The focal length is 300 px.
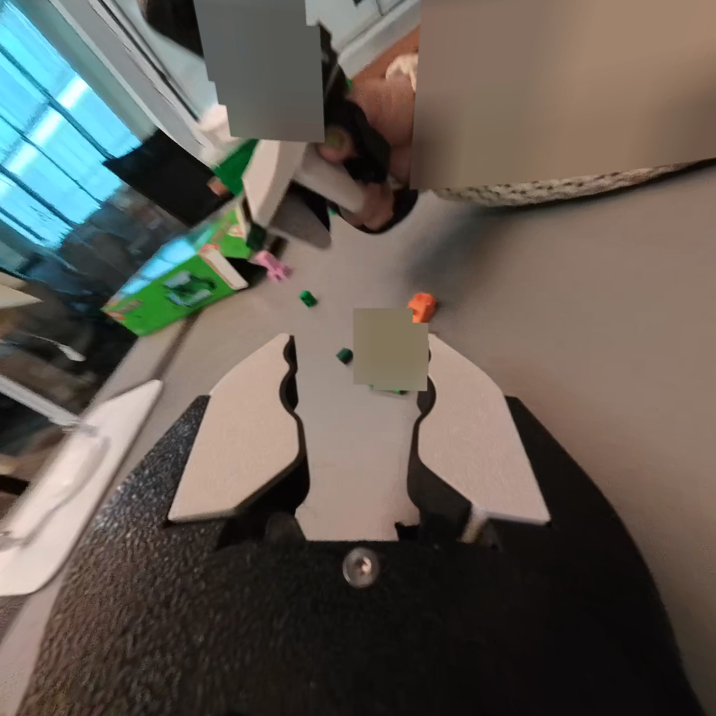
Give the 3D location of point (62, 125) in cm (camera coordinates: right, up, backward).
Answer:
(-347.3, 273.3, -352.6)

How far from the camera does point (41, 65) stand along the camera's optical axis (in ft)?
10.38

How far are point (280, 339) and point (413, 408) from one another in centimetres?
9.8

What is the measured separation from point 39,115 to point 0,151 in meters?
0.70

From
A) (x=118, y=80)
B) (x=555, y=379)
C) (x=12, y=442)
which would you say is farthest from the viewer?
(x=118, y=80)

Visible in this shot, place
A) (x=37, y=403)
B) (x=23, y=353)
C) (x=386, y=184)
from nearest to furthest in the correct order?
(x=386, y=184) < (x=37, y=403) < (x=23, y=353)

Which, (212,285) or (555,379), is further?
(212,285)

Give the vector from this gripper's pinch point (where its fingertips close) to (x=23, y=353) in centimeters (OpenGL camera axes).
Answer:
(-288.6, 3.1, -244.7)

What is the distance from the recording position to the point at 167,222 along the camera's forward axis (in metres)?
3.51

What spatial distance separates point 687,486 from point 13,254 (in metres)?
6.30

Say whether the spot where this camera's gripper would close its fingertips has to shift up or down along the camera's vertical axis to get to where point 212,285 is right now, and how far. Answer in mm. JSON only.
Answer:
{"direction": "up", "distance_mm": 103}

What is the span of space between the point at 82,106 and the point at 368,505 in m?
5.40

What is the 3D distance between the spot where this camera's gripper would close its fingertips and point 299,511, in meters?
0.11

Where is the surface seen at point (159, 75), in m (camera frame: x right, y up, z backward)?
(-2.108, 3.000, -3.195)

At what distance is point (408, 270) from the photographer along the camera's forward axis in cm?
27.5

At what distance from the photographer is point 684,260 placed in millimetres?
155

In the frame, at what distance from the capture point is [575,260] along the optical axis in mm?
189

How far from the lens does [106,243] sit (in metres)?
3.12

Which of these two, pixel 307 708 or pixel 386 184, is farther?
pixel 386 184

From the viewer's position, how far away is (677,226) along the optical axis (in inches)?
6.61

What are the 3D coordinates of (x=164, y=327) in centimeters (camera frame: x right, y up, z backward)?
(-35.4, 5.6, -55.0)

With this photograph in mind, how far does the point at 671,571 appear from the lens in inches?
3.81

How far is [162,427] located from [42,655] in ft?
0.57

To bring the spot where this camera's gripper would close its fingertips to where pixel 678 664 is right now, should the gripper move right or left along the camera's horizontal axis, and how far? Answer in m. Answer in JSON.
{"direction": "right", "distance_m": 0.046}

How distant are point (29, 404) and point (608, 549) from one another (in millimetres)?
539

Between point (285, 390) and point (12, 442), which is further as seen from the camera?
point (12, 442)

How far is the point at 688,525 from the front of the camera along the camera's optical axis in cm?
10.1
